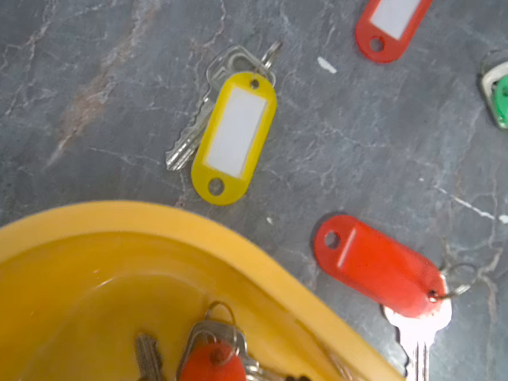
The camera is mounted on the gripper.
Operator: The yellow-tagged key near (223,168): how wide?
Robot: 2.2 cm
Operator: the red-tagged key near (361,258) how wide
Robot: 2.2 cm
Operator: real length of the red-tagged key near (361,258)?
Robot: 4.8 cm
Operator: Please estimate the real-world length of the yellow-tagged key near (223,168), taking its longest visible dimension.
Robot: 4.9 cm
